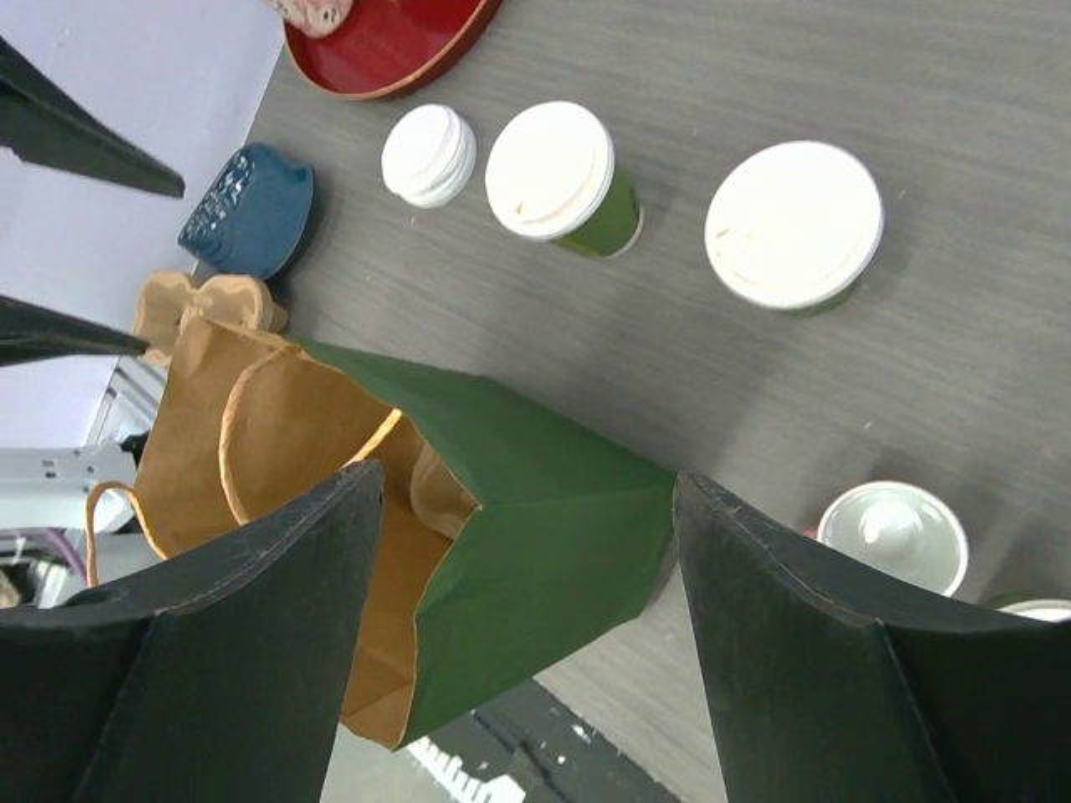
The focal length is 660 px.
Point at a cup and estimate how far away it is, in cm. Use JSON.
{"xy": [559, 191], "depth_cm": 41.5}
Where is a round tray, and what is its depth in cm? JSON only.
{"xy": [392, 46], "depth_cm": 65.6}
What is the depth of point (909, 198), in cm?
42.3
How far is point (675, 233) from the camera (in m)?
0.498
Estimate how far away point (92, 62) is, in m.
0.675
